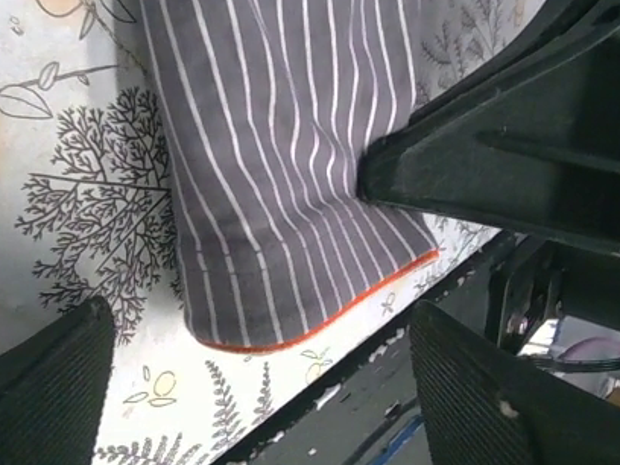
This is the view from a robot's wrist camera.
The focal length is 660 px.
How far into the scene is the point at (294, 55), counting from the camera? Seen from the camera, the point at (294, 55) lies at a depth of 0.172 m.
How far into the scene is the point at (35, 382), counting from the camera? Seen from the camera, the point at (35, 382) lies at a depth of 0.098 m.
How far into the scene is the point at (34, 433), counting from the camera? Seen from the camera, the point at (34, 433) lies at a depth of 0.097 m.
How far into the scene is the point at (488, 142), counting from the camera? Seen from the camera, the point at (488, 142) lies at a depth of 0.180 m.
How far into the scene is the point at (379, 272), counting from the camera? Seen from the camera, the point at (379, 272) lies at a depth of 0.180 m.
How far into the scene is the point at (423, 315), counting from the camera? Seen from the camera, the point at (423, 315) lies at a depth of 0.140 m.
